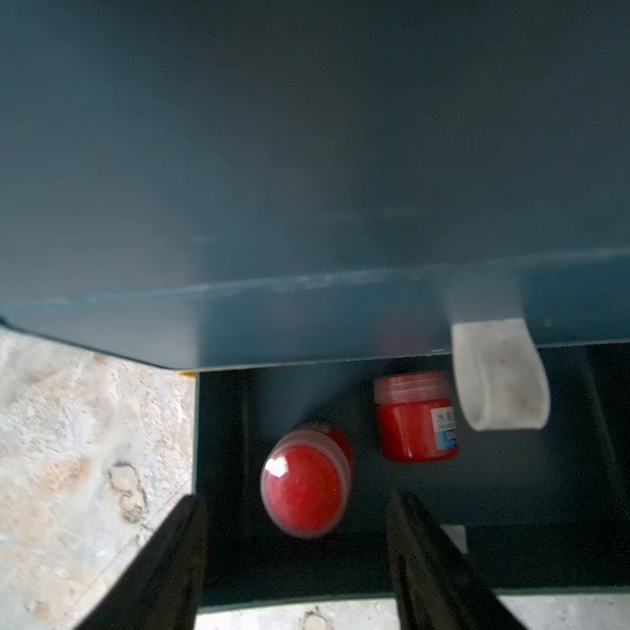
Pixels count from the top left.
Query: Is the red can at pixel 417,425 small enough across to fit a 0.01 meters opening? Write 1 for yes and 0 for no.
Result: 0
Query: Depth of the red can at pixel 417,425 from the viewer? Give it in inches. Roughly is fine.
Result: About 6 inches from the camera.
